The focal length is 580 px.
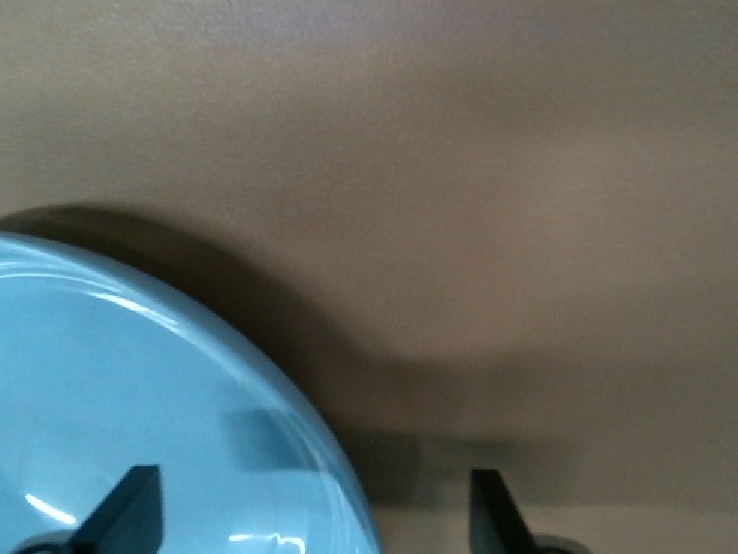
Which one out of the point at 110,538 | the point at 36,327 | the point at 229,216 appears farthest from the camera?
the point at 36,327

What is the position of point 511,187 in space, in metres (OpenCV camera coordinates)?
(0.031, -0.019, 0.126)

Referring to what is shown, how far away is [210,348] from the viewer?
0.130 m

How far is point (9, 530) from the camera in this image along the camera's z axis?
217 millimetres

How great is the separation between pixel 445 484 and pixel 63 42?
0.152 metres

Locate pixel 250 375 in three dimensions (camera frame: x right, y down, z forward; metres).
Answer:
(-0.027, 0.022, 0.130)

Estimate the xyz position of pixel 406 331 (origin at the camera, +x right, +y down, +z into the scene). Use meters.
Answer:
(0.009, 0.014, 0.147)

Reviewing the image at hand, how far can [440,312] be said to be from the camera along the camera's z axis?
5.61 inches

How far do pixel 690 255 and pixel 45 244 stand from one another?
0.467 ft

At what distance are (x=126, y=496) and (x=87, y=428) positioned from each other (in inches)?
2.47

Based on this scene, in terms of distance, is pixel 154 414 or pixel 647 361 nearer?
pixel 647 361

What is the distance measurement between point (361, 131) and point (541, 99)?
1.50 inches

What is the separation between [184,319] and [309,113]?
5.4cm

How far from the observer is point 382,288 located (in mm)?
143

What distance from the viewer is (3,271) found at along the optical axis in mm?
160

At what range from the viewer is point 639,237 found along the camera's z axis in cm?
12.5

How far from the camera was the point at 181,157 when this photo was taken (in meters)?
0.140

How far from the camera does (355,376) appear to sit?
0.156m

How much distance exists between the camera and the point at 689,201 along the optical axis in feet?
0.391

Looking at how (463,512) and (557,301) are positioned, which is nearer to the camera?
(557,301)

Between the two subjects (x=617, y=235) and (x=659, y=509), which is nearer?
(x=617, y=235)

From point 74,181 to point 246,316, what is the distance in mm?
57

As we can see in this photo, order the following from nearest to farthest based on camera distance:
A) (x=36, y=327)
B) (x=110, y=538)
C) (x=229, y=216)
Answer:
1. (x=110, y=538)
2. (x=229, y=216)
3. (x=36, y=327)
